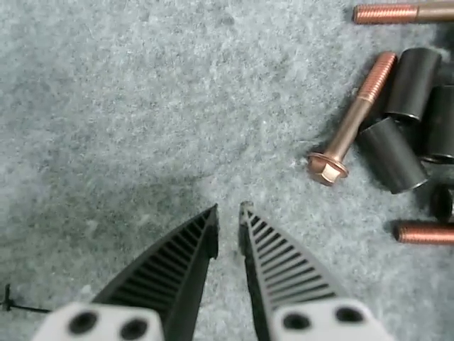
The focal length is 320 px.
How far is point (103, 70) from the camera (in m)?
0.180
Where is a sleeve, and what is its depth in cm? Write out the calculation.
Position in the image: (389, 153)
Endpoints: (371, 126), (410, 190)
Size in the image = √((410 − 371)² + (190 − 126)²) = 75 px
Real size ≈ 3.4 cm
Distance from the camera = focal length × real size / size in the image = 320 × 3.4 / 75 = 14.5 cm
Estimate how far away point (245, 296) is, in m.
0.159
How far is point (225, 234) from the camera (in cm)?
16.3
